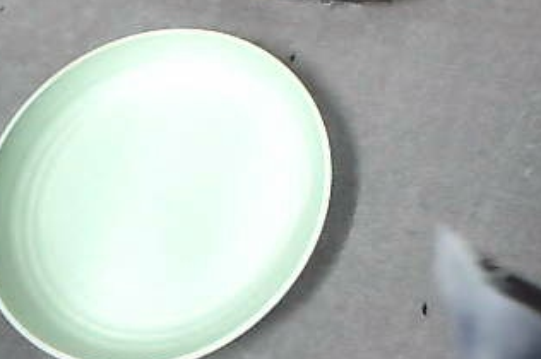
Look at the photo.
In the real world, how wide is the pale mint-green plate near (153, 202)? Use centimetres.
19.8 centimetres

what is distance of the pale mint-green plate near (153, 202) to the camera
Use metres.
0.434 metres

